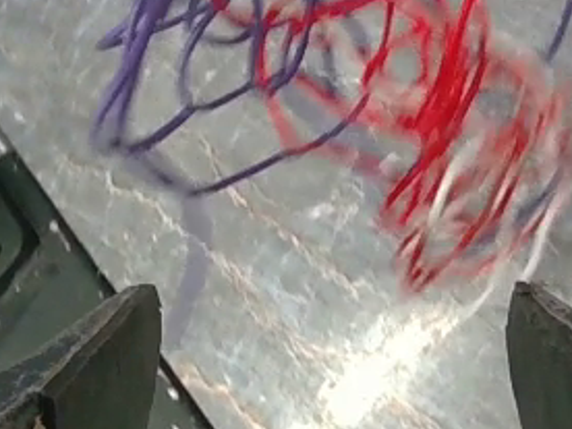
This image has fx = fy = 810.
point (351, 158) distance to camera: 30 centimeters
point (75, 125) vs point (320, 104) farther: point (75, 125)
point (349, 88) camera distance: 30 centimeters
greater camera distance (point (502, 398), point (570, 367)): point (502, 398)
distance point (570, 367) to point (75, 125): 29 centimeters
